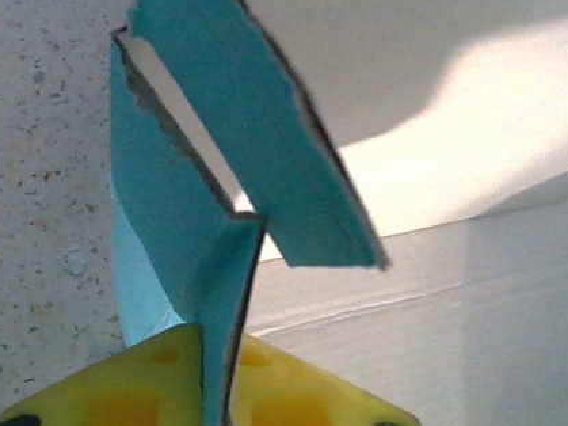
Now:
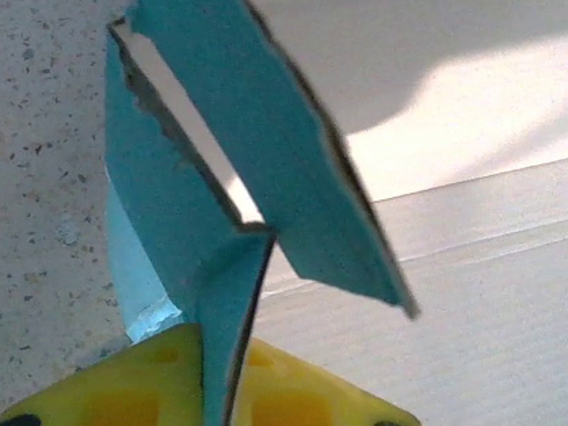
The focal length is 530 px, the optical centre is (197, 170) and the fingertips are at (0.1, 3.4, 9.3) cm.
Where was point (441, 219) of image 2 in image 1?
[446, 257]
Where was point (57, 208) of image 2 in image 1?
[64, 237]
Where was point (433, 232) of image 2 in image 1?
[436, 271]
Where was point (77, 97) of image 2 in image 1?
[87, 122]
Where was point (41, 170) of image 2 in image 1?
[49, 198]
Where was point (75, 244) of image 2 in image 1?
[81, 276]
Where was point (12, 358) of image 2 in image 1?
[17, 390]
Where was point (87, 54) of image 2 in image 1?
[97, 79]
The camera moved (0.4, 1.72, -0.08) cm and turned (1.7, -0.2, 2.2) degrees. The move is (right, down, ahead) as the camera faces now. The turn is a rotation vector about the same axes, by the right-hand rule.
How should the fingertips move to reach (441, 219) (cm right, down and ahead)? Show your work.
Same point in image 1: (446, 257)
Lens distortion: small
Corrected for the turn = (446, 257) rotated by (-1.7, 0.2, -2.2) degrees = (453, 264)
Shift in y = 264 − 219 = 45 px
Pixels from centre = 264 − 170 = 94 px
Depth = (focal length × move down − pixels from centre × move ahead) ÷ shift = (530 × 1.72 − 94 × (-0.08)) ÷ 45 = (911.6 − (-7.52)) ÷ 45 = 919.12 ÷ 45 = 20.4 cm
Right of the camera = (x − centre x) × depth ÷ focal length = (441 − 197) × 20.4 ÷ 530 = 9.4 cm
Down from the camera = (y − centre y) × depth ÷ focal length = (219 − 170) × 20.4 ÷ 530 = 1.9 cm
From the fingertips = (right, down, depth) − fingertips = (9.4, 1.9, 20.4) − (0.1, 3.4, 9.3) = (9.3, -1.5, 11.1) cm
Between the fingers? no
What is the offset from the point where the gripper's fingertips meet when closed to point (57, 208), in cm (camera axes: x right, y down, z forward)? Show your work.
Same point in image 1: (64, 237)
Lens distortion: small
Corrected for the turn = (64, 237) rotated by (-1.7, 0.2, -2.2) degrees = (68, 258)
Shift in y = 258 − 208 = 50 px
Pixels from centre = 258 − 170 = 88 px
Depth = (focal length × move down − pixels from centre × move ahead) ÷ shift = (530 × 1.72 − 88 × (-0.08)) ÷ 50 = (911.6 − (-7.04)) ÷ 50 = 918.64 ÷ 50 = 18.4 cm
Right of the camera = (x − centre x) × depth ÷ focal length = (57 − 197) × 18.4 ÷ 530 = -4.9 cm
Down from the camera = (y − centre y) × depth ÷ focal length = (208 − 170) × 18.4 ÷ 530 = 1.3 cm
From the fingertips = (right, down, depth) − fingertips = (-4.9, 1.3, 18.4) − (0.1, 3.4, 9.3) = (-5.0, -2.1, 9.1) cm
Between the fingers? no
